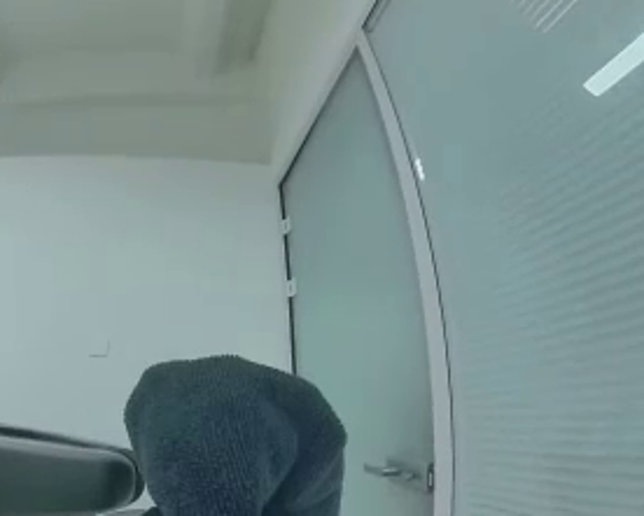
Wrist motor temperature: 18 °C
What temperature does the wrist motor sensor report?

18 °C

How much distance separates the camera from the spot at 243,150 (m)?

1.98

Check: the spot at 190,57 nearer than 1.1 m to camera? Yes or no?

No.

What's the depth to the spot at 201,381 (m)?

0.10

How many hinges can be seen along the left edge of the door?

Two hinges can be seen.

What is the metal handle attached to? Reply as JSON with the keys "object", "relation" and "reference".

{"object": "metal handle", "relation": "on", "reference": "door"}

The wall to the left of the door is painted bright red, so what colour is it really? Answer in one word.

White

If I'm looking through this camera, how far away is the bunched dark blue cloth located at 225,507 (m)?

0.08

